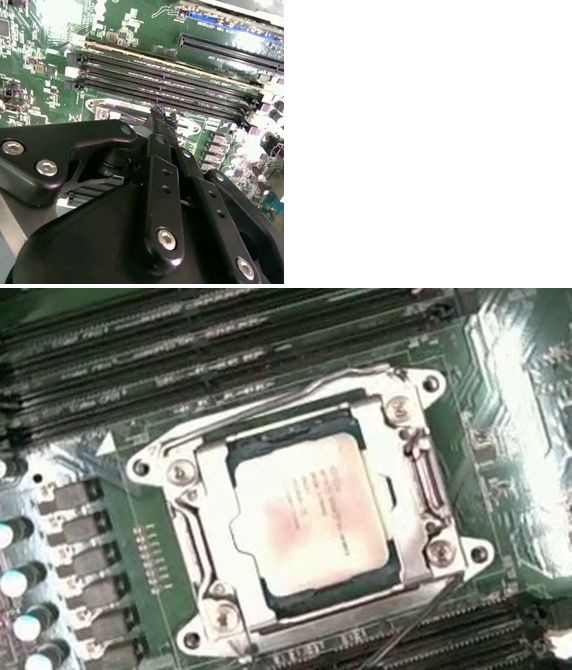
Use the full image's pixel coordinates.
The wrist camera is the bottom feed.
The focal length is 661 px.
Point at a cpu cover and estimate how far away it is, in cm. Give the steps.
Position in the image: (412, 472)
Opposite edges: (183, 552), (441, 472)
Size in pixels = sqrt((441 - 183)**2 + (552 - 472)**2) = 270 px
Physical size ~ 8.3 cm
Distance from the camera = focal length * physical size / size in pixels = 661 * 8.3 / 270 = 20.3 cm
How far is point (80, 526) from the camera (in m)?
0.197
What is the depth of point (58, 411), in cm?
20.3
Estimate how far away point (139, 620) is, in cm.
20.4
